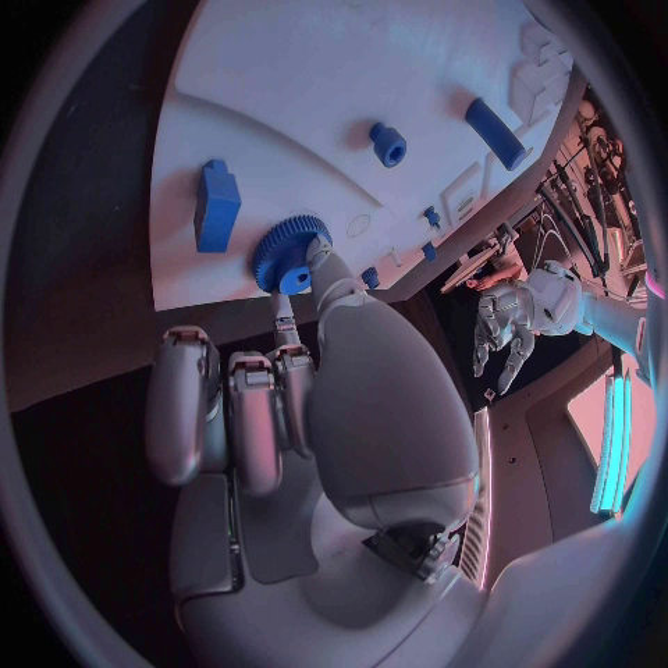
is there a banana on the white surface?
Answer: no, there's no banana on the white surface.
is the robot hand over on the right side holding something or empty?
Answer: the robot hand on the right looks empty.
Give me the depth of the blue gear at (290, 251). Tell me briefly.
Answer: I'd estimate 113 millimetres.
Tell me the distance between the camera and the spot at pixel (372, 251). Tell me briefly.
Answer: Approximately 197 millimetres.
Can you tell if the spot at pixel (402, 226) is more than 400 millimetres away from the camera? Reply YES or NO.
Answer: NO
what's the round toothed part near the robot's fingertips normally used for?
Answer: it's a gear, normally used to pass turning motion from one part of a machine to another.
